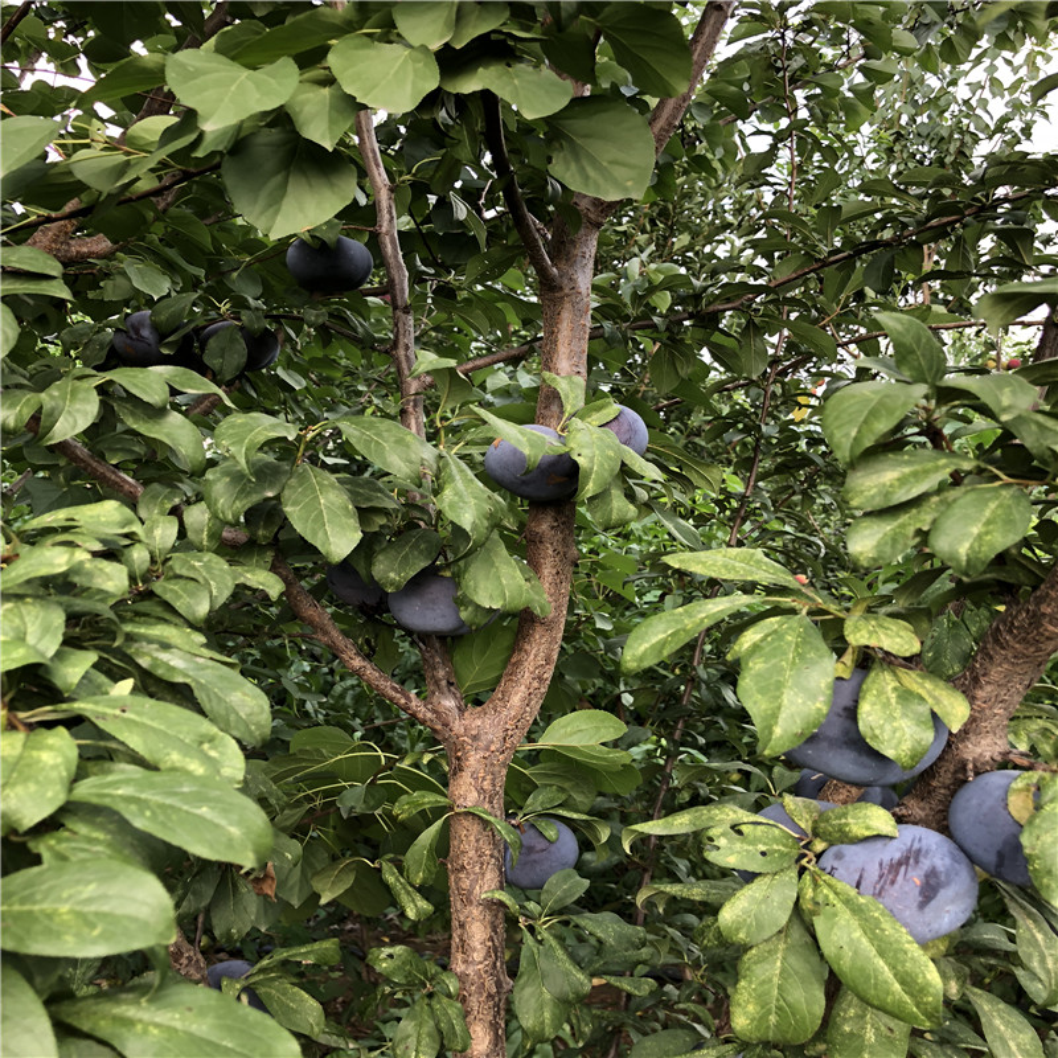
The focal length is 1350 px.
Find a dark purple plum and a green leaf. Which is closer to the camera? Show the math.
Dark purple plum: at (853, 746), depth ≈ 59.2 cm
Green leaf: at (184, 813), depth ≈ 46.0 cm
Comparison: 46.0 < 59.2
Closer: green leaf
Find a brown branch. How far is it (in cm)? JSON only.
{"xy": [396, 279], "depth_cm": 76.7}
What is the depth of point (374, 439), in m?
0.658
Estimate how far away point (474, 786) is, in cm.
75.7
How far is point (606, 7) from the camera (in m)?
0.590
